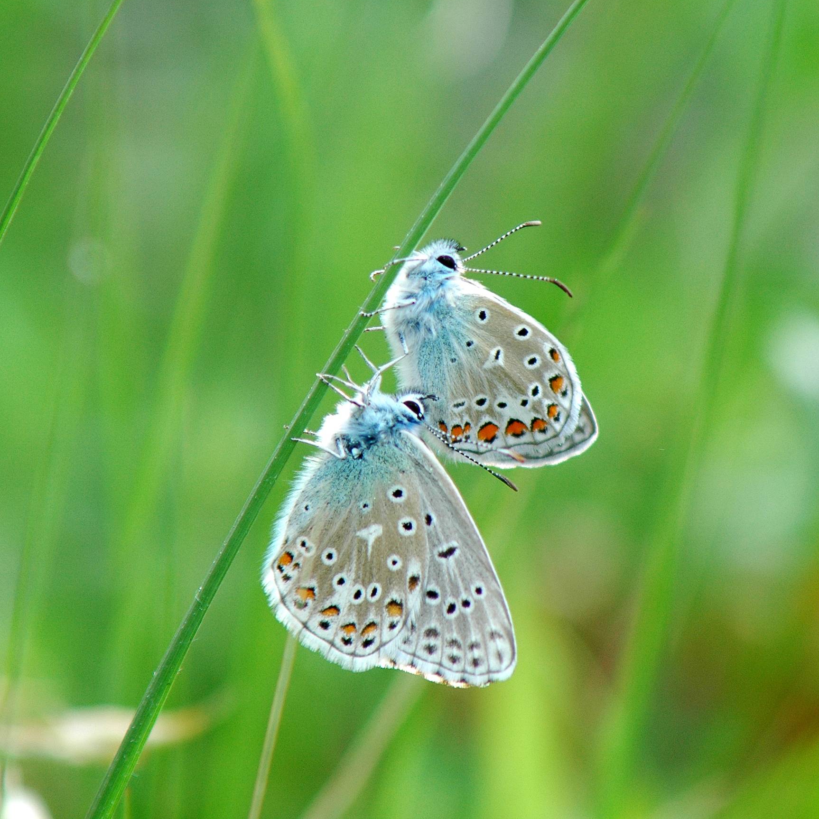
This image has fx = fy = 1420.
Planning a pinch grasp on the mating butterfly pair at pixel <398, 495>: how wide is it? I need it in cm.
-> 1.6 centimetres
camera to the mating butterfly pair at pixel <398, 495> distance pls
A: 3.1 centimetres
B: 5.2 centimetres
C: 8.9 centimetres
D: 15.3 centimetres
-> C
